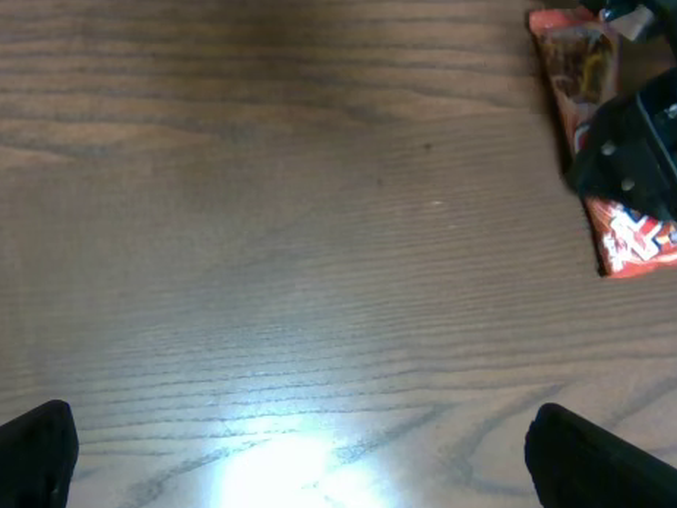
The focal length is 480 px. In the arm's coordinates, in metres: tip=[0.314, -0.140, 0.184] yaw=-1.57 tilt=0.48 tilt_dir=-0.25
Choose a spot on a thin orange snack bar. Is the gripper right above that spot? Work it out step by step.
Thin orange snack bar: pixel (641, 245)
Going straight down, the gripper lands at: (255, 320)
Gap right in the picture ≈ 0.240 m
Gap up in the picture ≈ 0.048 m
Picture right, in the arm's axes = (cos(yaw), sin(yaw)) = (cos(-1.57), sin(-1.57)) = (0.001, -1.000)
Picture up, in the arm's axes = (-sin(yaw), cos(yaw)) = (1.000, 0.001)
Move = gap right × picture right + gap up × picture up = 0.240 × (0.001, -1.000) + 0.048 × (1.000, 0.001) = (0.048, -0.240) m
Goal = tip + move = (0.314, -0.140) + (0.048, -0.240) = (0.362, -0.380) m
Distance to move = √(0.048² + (-0.240)²) = 0.245 m
Lined up (within 0.02 m)? 0.245 ≥ 0.02, so no
